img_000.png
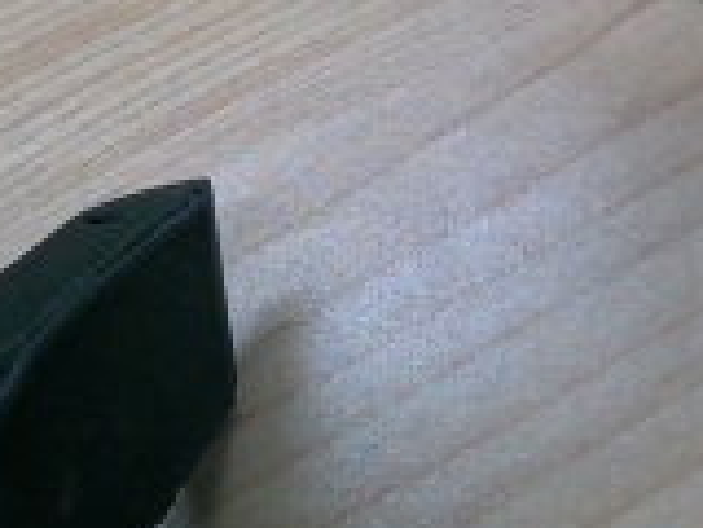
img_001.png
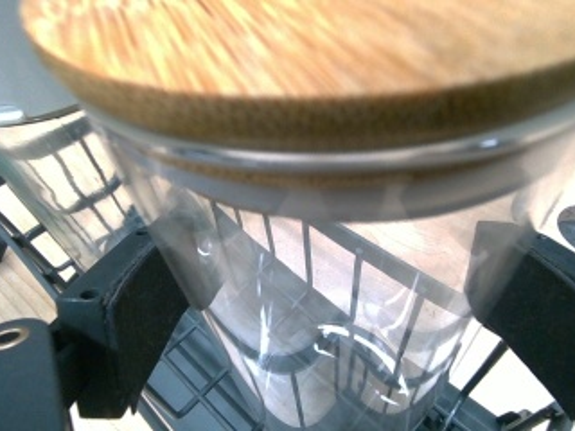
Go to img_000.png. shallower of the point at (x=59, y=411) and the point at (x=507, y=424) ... The point at (x=59, y=411)
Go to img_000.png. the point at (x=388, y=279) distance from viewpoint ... 10.7 centimeters
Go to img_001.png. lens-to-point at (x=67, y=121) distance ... 10.9 centimeters
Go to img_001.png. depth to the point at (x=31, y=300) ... 25.4 centimeters
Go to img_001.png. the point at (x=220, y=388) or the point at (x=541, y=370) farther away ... The point at (x=220, y=388)
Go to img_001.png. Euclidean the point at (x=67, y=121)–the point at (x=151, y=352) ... 7.0 centimeters
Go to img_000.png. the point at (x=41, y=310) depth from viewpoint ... 7.1 centimeters
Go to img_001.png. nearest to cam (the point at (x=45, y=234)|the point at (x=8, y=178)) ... The point at (x=8, y=178)
